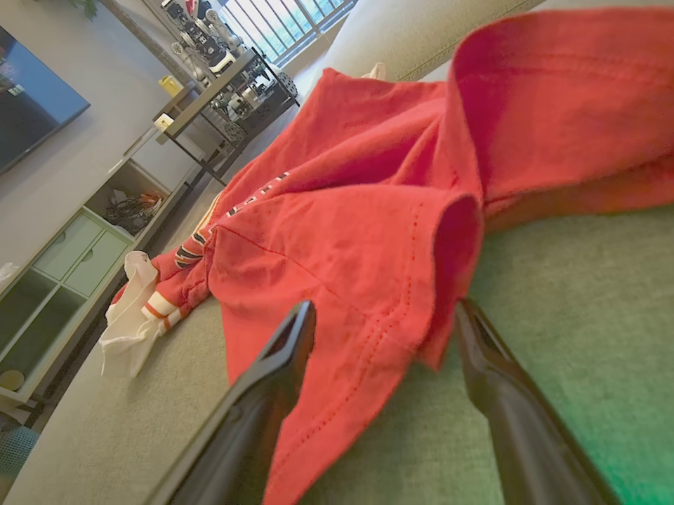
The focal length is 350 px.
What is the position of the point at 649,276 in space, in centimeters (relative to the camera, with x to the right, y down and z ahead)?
(8.5, 0.6, 8.4)

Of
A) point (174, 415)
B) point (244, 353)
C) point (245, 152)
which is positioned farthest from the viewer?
point (245, 152)

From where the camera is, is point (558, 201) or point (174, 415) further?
point (174, 415)

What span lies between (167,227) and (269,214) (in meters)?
2.815

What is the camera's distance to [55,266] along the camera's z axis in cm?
191.0

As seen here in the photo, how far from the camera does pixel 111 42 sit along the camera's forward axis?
305.3 cm

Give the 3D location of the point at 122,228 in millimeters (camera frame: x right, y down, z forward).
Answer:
(-1372, -150, 2405)

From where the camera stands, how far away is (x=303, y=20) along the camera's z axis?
11.847 ft

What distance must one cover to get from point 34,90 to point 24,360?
1.730m

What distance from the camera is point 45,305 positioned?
74.59 inches

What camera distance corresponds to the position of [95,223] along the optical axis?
212.9 centimetres

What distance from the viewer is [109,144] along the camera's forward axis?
275.4cm

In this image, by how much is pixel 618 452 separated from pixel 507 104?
0.339 feet

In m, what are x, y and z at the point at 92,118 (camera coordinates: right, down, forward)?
(-1.739, -0.950, 2.719)

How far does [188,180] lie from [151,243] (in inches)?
20.85

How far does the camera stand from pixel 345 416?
0.351 ft

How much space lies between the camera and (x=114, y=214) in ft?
8.132

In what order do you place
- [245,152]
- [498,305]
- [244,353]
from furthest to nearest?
[245,152], [244,353], [498,305]

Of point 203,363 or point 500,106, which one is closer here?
point 500,106

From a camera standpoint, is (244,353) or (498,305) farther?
(244,353)

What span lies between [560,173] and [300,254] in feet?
0.362

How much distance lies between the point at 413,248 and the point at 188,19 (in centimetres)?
315.5

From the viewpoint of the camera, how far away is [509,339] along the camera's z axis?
0.100 m
